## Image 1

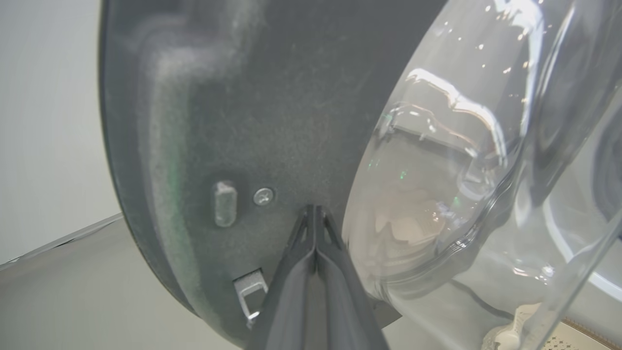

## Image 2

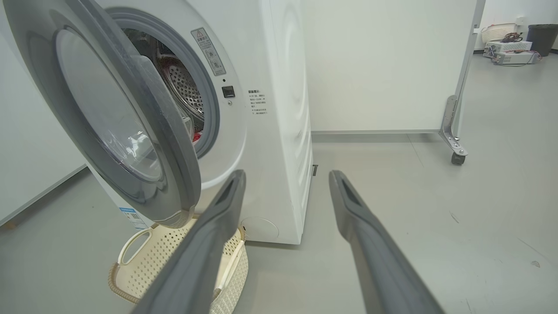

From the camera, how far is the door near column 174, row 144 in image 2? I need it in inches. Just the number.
9.7
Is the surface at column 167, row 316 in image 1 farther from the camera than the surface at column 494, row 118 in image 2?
nope
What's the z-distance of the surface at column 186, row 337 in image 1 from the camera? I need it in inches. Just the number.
16.0
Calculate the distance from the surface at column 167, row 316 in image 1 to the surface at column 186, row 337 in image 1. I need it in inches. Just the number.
2.4
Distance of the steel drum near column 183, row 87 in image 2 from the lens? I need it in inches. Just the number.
17.1
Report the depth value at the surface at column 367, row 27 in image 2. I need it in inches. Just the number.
29.1
